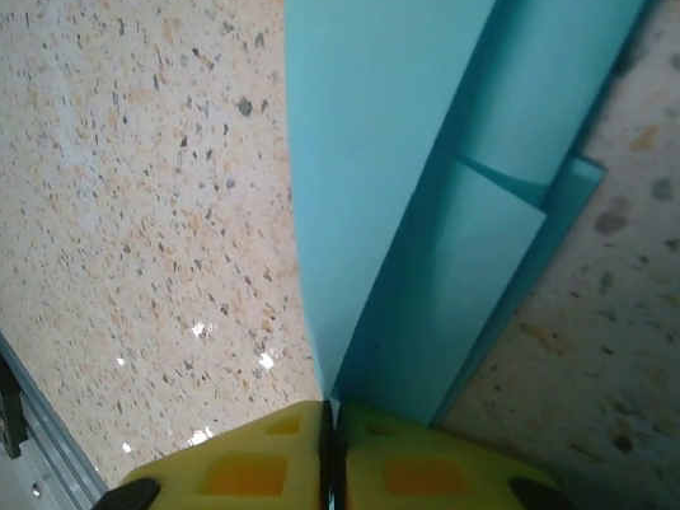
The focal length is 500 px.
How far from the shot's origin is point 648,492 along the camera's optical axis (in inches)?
2.39

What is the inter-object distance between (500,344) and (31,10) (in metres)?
0.159

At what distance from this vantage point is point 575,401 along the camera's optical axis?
6.4 centimetres

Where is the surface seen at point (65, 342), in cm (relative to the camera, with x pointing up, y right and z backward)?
(-3.7, -11.6, -20.6)

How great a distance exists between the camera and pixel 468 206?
0.063m

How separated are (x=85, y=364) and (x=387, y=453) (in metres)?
0.166

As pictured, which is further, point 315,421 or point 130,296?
point 130,296

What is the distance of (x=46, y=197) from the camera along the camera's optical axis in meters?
0.175

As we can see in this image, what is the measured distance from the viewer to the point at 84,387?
20.5 cm

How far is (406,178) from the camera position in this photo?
68mm

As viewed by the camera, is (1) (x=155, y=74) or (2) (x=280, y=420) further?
(1) (x=155, y=74)

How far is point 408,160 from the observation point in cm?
6.7

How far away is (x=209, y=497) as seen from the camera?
59mm

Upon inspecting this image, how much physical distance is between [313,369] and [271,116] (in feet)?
0.159

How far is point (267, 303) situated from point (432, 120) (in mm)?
54

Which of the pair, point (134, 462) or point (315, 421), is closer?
point (315, 421)

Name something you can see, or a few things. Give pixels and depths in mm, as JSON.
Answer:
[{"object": "paper", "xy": [426, 122], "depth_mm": 63}]

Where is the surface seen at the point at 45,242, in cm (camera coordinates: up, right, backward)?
(0.5, -11.4, -18.8)
